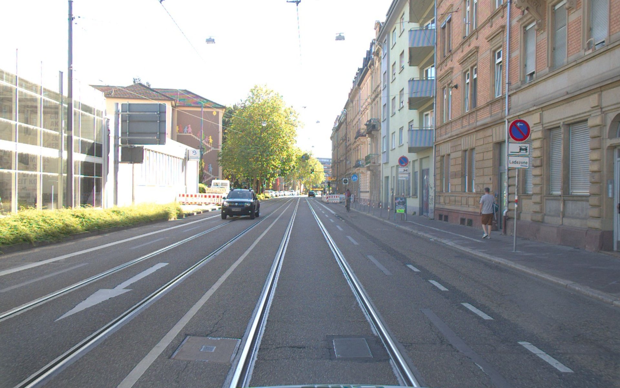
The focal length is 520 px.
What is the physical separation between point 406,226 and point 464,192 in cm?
321

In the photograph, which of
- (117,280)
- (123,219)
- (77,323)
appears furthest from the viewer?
(123,219)

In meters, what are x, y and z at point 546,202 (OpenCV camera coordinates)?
(7.33, 0.35, 16.51)

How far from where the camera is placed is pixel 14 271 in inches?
372

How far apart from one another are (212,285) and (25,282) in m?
3.03

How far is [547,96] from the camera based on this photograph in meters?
16.3

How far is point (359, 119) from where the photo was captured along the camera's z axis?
6861 centimetres

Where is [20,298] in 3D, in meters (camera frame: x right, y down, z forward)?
(-4.04, 1.40, 7.14)

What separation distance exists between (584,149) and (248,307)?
11.7 m

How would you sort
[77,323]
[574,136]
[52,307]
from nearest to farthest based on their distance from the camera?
[77,323]
[52,307]
[574,136]

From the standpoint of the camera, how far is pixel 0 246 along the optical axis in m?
12.4

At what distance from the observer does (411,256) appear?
1301cm

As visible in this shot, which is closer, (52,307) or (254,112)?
(52,307)

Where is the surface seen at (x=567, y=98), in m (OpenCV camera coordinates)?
(7.18, -2.50, 14.84)

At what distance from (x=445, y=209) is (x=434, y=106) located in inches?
232

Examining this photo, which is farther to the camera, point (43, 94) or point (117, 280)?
point (43, 94)

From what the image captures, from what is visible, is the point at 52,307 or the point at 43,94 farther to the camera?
the point at 43,94

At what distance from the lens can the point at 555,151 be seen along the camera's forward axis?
1633cm

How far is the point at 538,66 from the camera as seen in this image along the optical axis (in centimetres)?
1701

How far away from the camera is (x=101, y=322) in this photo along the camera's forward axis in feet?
19.6

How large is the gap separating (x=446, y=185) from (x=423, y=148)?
4640 millimetres

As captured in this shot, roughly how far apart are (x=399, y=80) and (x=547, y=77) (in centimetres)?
2573

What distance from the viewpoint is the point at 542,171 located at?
16.6 m
